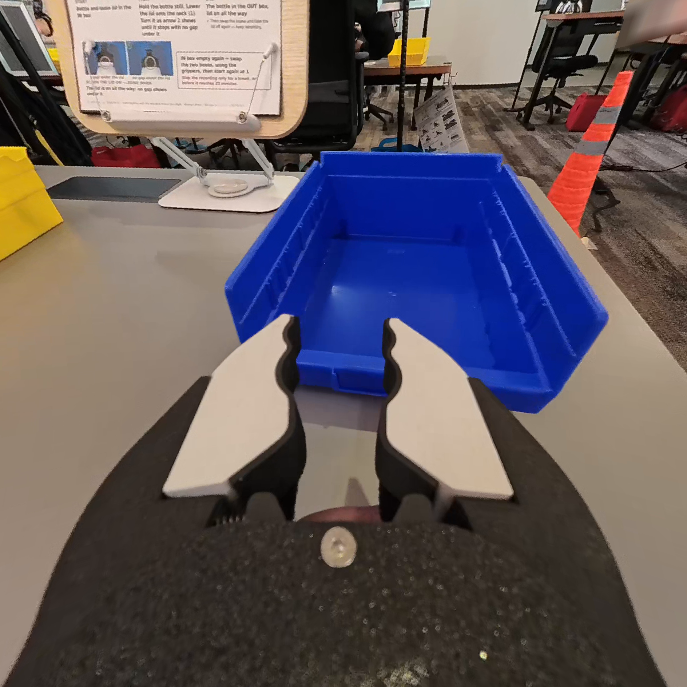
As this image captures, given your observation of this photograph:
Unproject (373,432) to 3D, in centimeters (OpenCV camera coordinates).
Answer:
(2.2, 6.7, 22.0)

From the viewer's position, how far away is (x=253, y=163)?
2.620 meters

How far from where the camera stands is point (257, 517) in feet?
0.183

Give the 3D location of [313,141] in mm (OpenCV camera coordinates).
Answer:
(-169, -1137, 1654)

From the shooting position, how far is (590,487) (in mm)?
190

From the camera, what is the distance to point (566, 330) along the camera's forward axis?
0.175 meters

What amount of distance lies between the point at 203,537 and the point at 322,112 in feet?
6.266

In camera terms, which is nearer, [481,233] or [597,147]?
[481,233]

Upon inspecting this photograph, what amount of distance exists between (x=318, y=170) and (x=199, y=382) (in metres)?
0.337

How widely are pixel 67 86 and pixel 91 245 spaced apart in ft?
0.698

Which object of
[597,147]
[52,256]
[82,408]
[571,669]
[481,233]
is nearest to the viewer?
[571,669]

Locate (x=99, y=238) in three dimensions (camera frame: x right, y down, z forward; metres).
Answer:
(-0.367, -0.157, 0.439)

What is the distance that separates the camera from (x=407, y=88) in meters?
4.767

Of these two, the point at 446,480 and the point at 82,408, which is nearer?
the point at 446,480

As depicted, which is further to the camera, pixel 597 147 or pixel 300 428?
pixel 597 147

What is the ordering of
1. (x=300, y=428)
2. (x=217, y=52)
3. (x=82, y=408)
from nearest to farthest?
(x=300, y=428) → (x=82, y=408) → (x=217, y=52)

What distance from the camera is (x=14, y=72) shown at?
1586mm

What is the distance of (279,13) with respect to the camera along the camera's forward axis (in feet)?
1.160

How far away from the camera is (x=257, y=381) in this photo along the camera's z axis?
8.9cm

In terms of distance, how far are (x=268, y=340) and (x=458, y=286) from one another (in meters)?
0.286

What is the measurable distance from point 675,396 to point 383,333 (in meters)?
0.275

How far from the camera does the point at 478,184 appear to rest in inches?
13.80

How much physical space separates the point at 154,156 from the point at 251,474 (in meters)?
3.039
